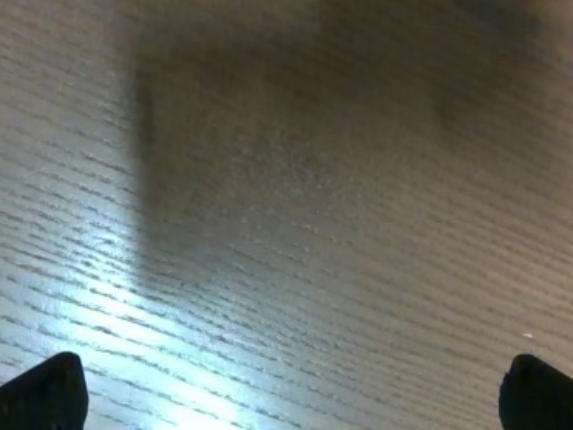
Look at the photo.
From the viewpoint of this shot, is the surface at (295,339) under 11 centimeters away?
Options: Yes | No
No

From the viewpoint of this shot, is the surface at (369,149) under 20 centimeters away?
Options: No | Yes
Yes

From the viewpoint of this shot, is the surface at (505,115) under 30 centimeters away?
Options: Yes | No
Yes

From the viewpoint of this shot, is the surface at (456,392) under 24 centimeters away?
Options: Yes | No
Yes

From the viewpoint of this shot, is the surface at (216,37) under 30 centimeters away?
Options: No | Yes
Yes

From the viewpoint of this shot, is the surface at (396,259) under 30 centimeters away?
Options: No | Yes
Yes

